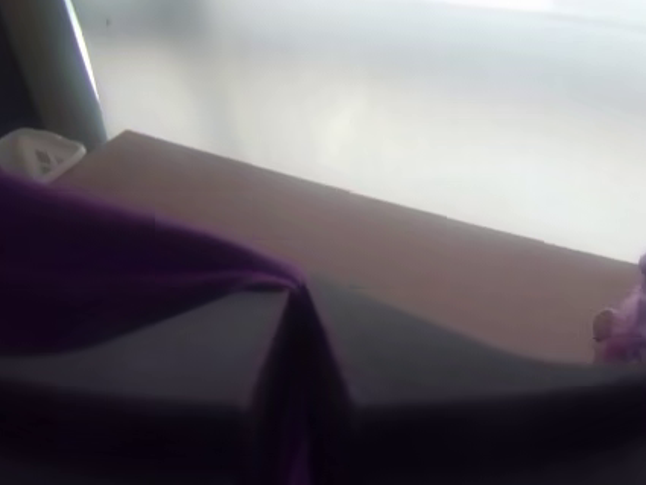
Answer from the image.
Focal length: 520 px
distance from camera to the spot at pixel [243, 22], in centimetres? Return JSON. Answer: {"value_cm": 82.4}
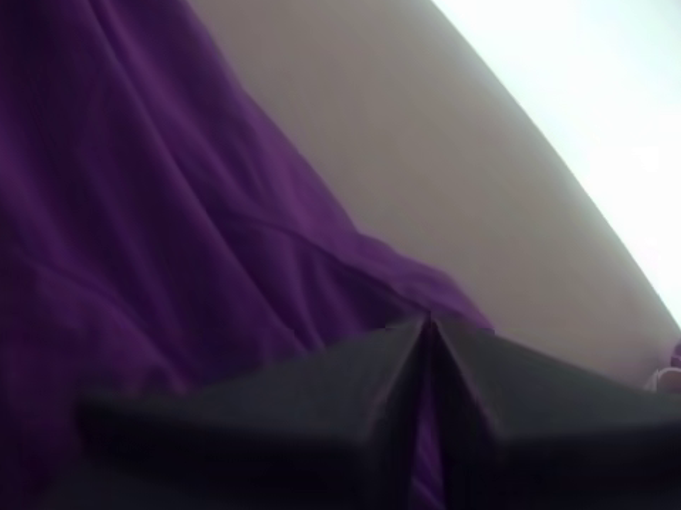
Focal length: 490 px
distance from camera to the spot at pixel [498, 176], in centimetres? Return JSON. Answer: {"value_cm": 30.1}
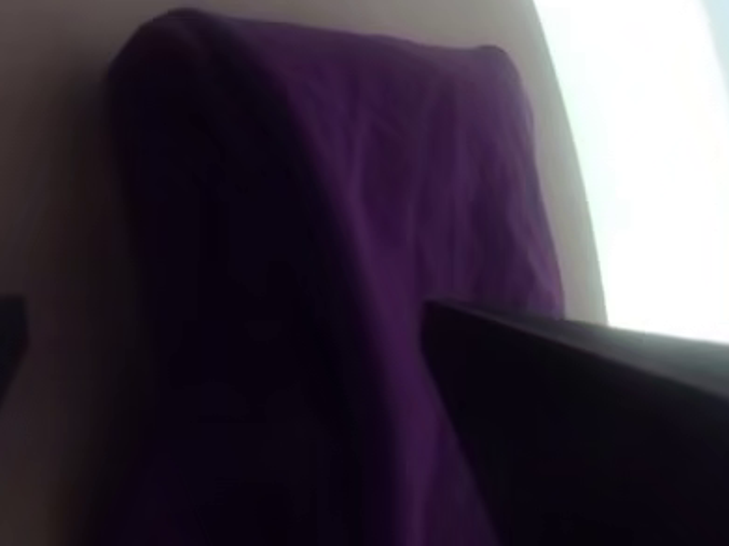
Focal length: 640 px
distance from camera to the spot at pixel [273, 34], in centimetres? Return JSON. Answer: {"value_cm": 12.5}
